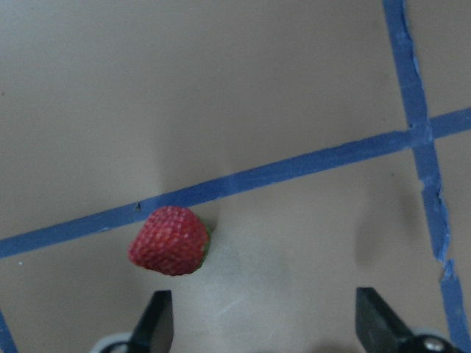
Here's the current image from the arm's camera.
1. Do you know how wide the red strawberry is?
33 mm.
